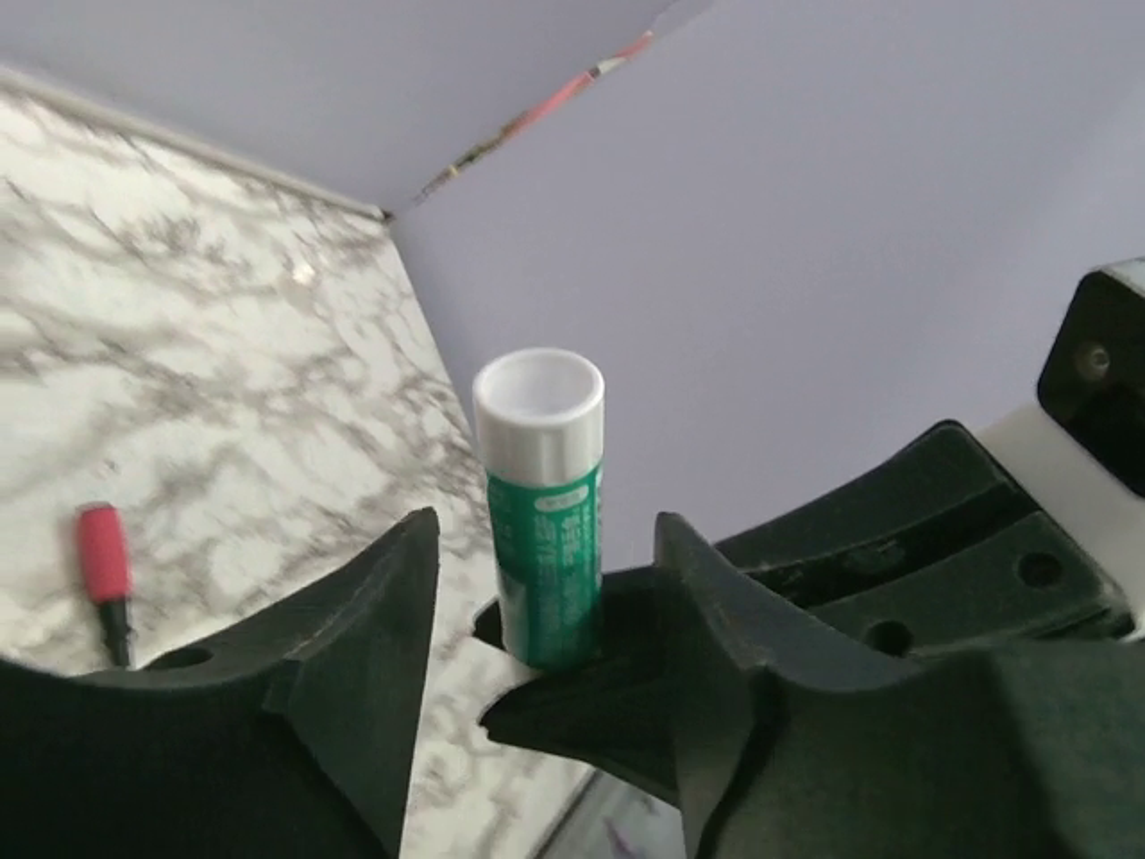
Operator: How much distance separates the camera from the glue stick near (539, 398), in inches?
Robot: Around 4.1 in.
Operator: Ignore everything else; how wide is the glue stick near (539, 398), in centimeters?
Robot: Best guess: 1.8 cm.
